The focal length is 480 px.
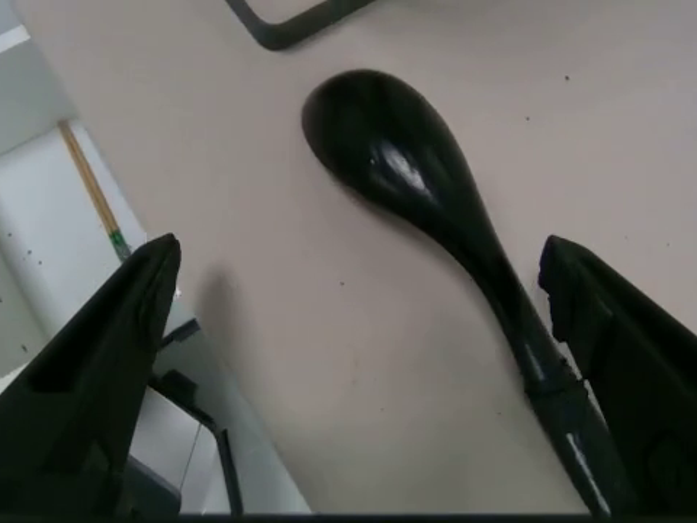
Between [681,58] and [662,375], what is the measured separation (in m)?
0.169

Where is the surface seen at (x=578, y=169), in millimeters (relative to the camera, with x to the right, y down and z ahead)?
(84, -34, 176)

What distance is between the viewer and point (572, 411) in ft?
0.442

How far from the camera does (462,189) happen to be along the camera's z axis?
0.140 metres

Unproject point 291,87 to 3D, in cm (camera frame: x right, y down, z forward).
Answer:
(-2.1, -6.3, 17.0)

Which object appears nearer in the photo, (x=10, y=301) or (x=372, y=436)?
(x=372, y=436)

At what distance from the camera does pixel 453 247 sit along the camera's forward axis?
139mm

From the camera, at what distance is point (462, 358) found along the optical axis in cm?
15.7

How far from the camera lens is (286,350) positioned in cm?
15.1

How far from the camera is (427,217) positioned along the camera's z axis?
0.139 metres

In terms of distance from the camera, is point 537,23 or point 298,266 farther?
point 537,23

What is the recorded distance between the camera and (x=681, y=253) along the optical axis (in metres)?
0.174

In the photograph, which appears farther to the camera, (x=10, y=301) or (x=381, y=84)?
(x=10, y=301)

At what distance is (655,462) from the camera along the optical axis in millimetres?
85

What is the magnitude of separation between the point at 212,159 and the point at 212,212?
2.0 cm

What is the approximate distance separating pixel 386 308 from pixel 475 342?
0.031 metres

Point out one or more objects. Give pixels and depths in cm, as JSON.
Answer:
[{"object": "black spoon", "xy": [413, 175], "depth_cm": 13.9}]

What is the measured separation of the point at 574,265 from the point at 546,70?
0.106m
